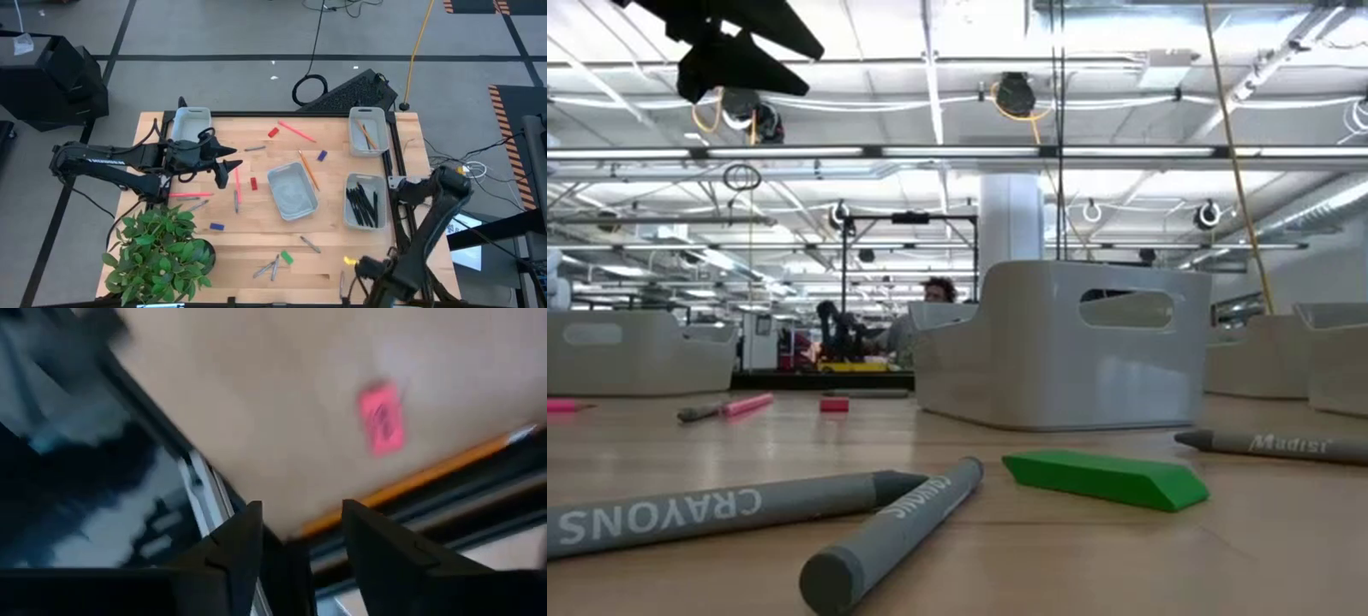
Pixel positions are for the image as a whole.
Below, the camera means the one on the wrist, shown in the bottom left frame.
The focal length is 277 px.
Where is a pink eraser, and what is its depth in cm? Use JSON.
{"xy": [380, 417], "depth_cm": 18.1}
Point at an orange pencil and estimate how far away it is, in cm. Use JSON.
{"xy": [443, 472], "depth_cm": 20.6}
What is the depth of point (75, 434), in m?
0.186
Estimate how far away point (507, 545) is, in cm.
25.4
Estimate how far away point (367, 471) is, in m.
0.208
